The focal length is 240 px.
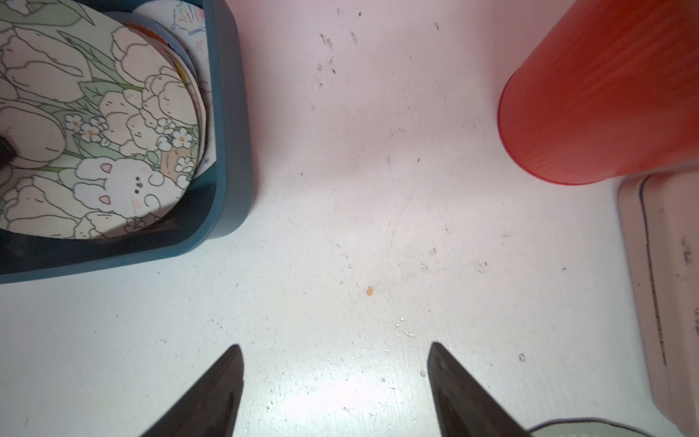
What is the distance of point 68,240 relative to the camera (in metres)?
0.259

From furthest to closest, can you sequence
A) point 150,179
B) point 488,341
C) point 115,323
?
point 115,323
point 150,179
point 488,341

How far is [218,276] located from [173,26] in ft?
0.817

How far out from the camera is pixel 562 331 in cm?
19.1

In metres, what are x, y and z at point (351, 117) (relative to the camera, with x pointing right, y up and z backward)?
(0.013, 0.089, -0.233)

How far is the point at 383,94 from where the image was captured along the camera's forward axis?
0.750ft

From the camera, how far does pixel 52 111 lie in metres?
0.226

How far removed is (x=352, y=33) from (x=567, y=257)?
0.262 m

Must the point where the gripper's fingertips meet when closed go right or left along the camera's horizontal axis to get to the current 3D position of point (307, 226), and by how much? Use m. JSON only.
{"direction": "left", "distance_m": 0.030}

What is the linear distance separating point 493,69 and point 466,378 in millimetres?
236

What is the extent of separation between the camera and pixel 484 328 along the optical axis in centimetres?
20.2

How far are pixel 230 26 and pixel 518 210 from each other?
0.964ft

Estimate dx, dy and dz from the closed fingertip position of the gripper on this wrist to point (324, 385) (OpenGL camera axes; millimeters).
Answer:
(-13, -93, -129)

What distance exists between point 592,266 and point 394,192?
0.524 feet

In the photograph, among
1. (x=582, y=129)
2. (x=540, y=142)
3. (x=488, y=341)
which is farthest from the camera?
(x=488, y=341)

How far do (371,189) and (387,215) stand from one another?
2.6cm

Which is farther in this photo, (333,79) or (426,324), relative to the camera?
(333,79)

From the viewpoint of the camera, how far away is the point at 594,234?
190 millimetres

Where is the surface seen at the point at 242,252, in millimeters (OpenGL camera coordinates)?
(-96, -32, -246)

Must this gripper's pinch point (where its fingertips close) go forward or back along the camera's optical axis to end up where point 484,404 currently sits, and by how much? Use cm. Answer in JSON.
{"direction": "back", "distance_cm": 3.1}

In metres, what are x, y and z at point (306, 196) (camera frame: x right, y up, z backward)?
(-0.031, 0.019, -0.237)

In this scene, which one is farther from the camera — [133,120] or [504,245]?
[133,120]

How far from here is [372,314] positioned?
0.219 metres

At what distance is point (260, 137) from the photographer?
249 millimetres

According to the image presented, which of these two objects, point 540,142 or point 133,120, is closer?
point 540,142

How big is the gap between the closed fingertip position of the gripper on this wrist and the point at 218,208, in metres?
0.138

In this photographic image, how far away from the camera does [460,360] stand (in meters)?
0.204
